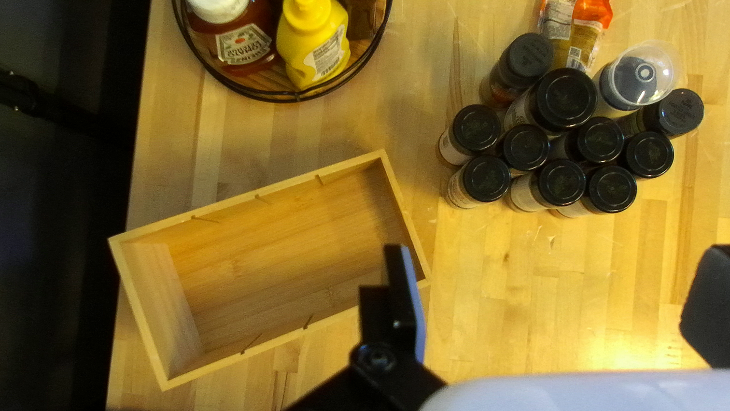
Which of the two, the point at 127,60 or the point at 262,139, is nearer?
the point at 262,139

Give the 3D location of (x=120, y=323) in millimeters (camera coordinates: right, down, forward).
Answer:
(-281, 135, 563)

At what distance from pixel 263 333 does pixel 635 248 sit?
42.5 cm

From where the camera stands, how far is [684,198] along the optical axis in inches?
23.15

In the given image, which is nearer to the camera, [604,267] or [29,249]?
[604,267]

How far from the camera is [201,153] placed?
0.582m

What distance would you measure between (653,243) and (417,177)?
0.895 ft

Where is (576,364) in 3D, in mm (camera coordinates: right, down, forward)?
(235, 178, 571)

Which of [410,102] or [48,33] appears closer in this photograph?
[410,102]

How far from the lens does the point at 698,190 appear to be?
0.589m

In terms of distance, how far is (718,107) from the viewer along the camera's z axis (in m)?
0.597

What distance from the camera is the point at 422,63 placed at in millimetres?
595

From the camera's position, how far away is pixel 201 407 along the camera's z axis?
558 mm

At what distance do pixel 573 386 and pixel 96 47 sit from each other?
0.856 metres

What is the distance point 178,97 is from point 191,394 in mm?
342

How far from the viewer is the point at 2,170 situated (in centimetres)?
57.6

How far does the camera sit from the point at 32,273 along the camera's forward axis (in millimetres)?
627
